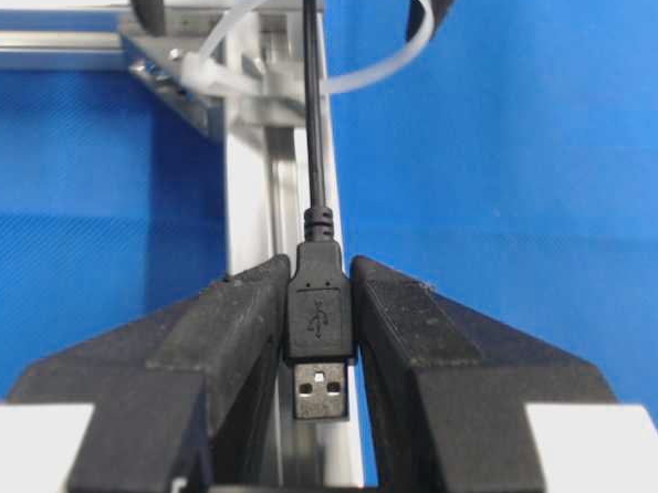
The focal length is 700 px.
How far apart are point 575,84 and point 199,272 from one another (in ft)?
0.490

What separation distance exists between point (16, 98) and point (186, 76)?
72 mm

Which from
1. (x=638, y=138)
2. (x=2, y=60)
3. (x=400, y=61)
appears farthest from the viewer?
(x=638, y=138)

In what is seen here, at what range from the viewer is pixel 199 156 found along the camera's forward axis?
0.218 metres

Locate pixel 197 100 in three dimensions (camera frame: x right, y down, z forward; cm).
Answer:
(-3.9, -4.3, 20.6)

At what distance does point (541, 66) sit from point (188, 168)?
13.1 cm

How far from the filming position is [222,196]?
21.4 centimetres

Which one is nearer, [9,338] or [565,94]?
[9,338]

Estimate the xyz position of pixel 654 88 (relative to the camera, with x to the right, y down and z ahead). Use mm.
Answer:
(118, -57, 257)

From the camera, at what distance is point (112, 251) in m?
0.202

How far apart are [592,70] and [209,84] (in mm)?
147

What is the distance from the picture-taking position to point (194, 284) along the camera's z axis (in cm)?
20.1

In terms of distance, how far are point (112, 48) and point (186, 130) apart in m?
0.034

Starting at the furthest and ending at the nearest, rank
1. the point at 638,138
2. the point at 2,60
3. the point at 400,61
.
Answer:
the point at 638,138
the point at 2,60
the point at 400,61

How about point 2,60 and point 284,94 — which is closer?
point 284,94

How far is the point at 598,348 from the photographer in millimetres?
212

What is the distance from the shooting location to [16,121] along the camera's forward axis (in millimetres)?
215

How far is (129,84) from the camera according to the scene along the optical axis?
0.225 metres

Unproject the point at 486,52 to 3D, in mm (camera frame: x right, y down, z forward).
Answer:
(56, -69, 252)

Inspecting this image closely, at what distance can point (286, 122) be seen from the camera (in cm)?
19.1

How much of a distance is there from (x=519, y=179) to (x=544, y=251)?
0.026 m

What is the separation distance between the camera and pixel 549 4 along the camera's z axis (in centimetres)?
26.6

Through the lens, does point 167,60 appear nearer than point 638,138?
Yes
